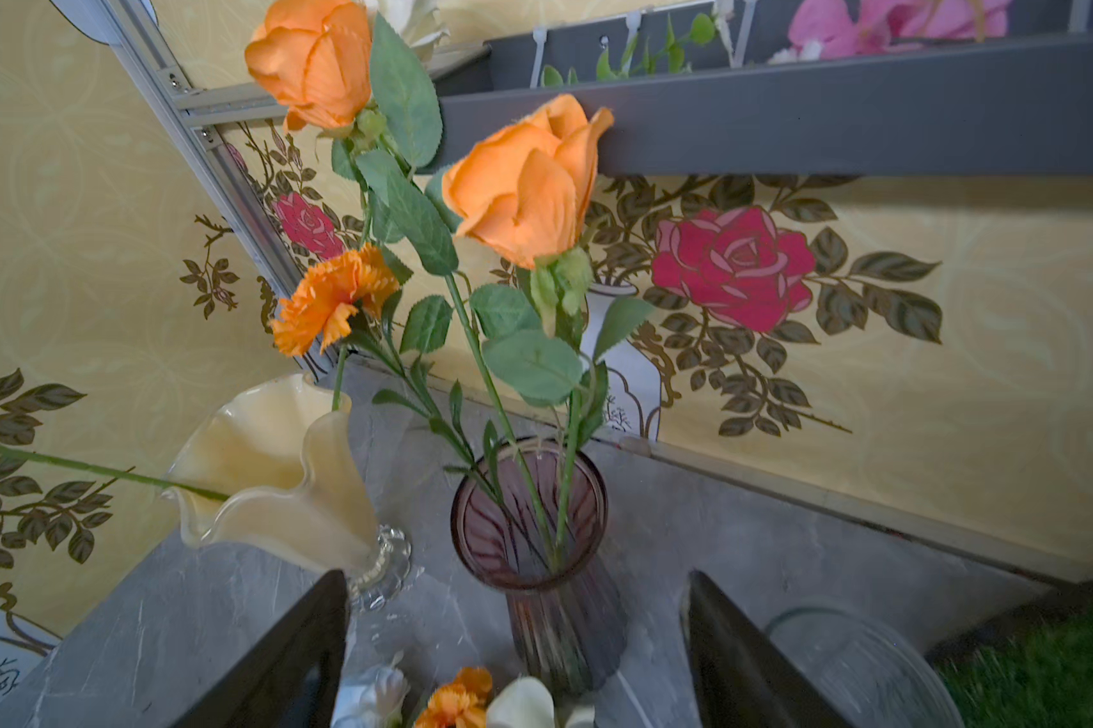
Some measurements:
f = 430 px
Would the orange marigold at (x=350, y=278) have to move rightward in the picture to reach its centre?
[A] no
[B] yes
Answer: [B] yes
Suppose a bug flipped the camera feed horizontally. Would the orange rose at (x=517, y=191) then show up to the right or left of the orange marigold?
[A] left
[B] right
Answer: [A] left
